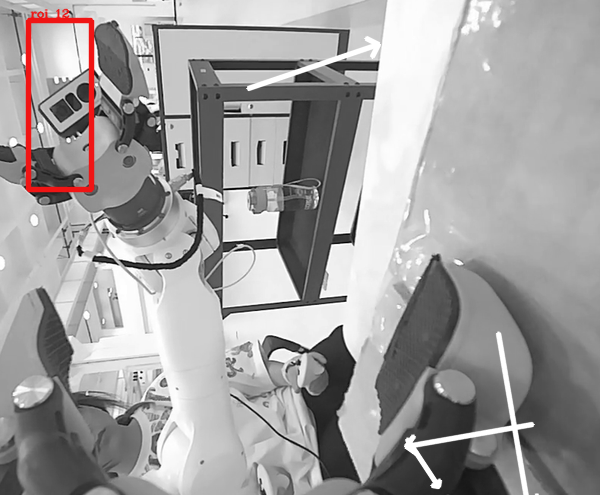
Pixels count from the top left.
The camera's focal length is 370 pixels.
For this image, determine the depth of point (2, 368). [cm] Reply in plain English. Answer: The z-distance from the camera to point (2, 368) is 7.7 centimetres.
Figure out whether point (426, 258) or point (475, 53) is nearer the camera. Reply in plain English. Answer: Checking point (475, 53) against point (426, 258), the one with less depth is point (475, 53).
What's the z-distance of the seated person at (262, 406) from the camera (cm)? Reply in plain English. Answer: The distance between the lens and the seated person at (262, 406) is 79.0 centimetres.
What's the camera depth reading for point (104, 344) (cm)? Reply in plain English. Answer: Point (104, 344) has a depth from the camera of 568.7 centimetres.
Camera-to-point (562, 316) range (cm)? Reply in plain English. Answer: Point (562, 316) appears at a camera distance of 7.6 centimetres.
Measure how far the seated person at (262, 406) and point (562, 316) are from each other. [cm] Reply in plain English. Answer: The seated person at (262, 406) and point (562, 316) are 80.4 centimetres apart.
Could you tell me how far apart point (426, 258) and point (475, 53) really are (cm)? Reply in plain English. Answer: The 3D distance between point (426, 258) and point (475, 53) comes to 5.6 centimetres.
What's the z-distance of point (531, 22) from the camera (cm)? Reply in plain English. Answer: Point (531, 22) lies at roughly 7.2 centimetres from the camera.
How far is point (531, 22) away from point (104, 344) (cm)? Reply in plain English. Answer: The straight-line distance between point (531, 22) and point (104, 344) is 676.5 centimetres.
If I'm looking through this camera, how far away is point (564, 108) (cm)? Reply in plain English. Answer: The camera is separated from point (564, 108) by 6.8 centimetres.
